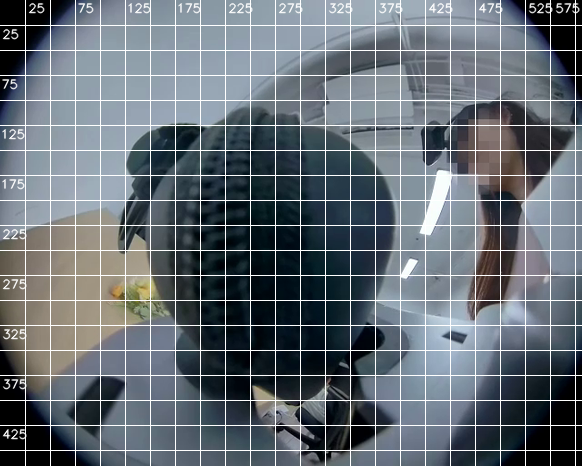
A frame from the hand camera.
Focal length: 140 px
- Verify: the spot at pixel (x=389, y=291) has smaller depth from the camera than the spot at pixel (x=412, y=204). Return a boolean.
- false
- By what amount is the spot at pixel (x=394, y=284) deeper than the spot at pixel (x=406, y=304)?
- 0.71 meters
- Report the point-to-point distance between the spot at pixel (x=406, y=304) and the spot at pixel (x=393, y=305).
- 0.40 meters
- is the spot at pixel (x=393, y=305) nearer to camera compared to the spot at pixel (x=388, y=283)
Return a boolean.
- true
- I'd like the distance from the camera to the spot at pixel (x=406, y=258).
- 2.93 meters
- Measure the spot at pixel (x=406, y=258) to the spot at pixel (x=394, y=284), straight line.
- 1.30 meters
